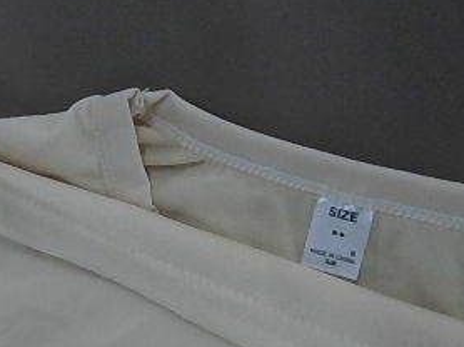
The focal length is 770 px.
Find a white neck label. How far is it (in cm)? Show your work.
Location: (337, 239)
Edges: (328, 272), (346, 204)
Size in pixels = sqrt((346 - 328)^2 + (272 - 204)^2) = 70 px
Physical size: about 2.5 cm
Depth = focal length * physical size / size in pixels = 770 * 2.5 / 70 = 27.5 cm
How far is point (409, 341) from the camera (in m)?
0.26
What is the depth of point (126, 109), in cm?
28.8
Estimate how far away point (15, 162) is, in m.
0.31
